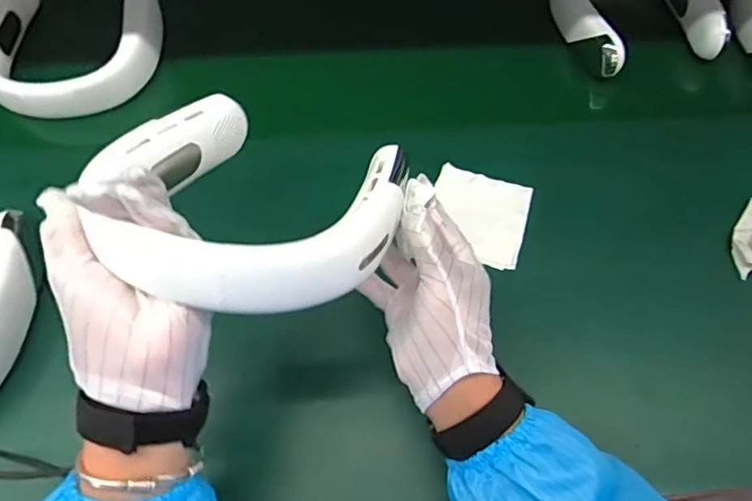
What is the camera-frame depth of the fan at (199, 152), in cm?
36.1
